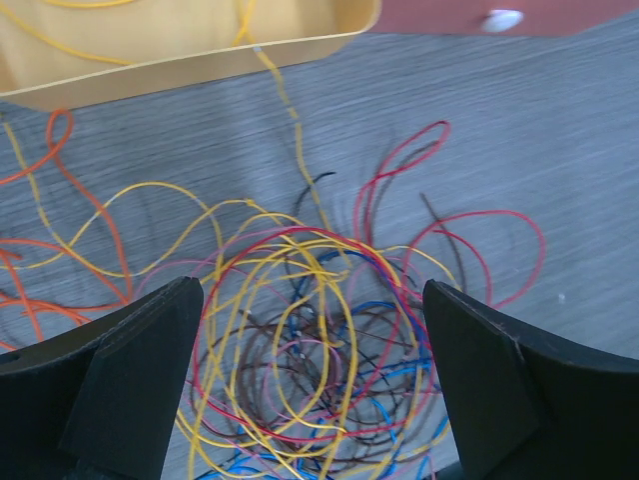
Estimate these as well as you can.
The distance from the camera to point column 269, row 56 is 19.7 cm.
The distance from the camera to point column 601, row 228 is 31.9 cm.
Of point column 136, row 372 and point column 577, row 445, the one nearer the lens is point column 577, row 445.
